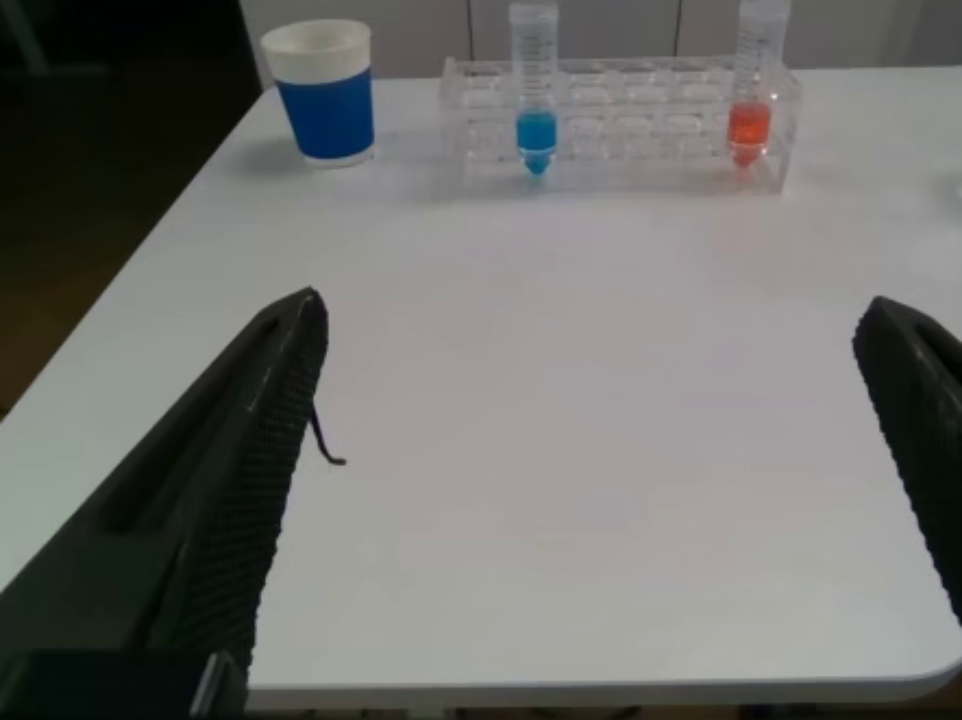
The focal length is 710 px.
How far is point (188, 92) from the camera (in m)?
2.69
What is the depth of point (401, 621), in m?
0.26
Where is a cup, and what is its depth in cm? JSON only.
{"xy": [316, 48], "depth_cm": 52.7}
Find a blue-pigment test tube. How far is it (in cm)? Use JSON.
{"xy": [529, 14], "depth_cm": 44.5}
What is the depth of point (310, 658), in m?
0.25
